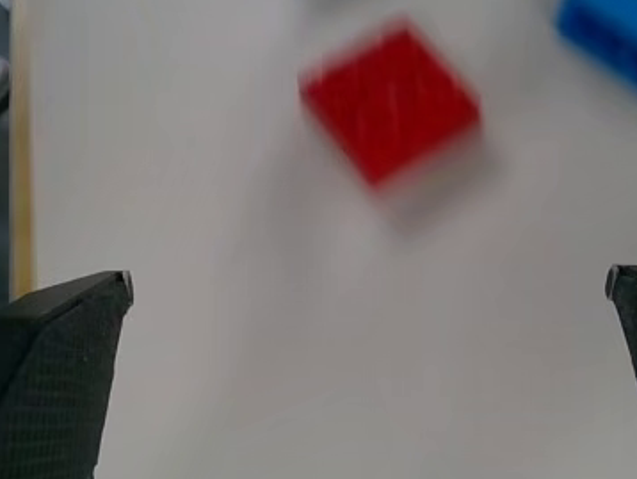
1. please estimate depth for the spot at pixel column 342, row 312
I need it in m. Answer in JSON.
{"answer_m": 0.165}
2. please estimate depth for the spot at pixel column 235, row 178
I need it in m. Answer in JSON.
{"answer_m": 0.183}
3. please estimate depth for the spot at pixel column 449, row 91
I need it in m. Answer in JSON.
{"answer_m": 0.167}
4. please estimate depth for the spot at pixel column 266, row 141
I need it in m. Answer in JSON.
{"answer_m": 0.187}
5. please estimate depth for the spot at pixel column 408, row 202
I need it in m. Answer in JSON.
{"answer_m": 0.173}
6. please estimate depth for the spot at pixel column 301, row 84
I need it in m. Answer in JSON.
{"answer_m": 0.192}
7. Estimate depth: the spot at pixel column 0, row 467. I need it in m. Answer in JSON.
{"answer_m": 0.063}
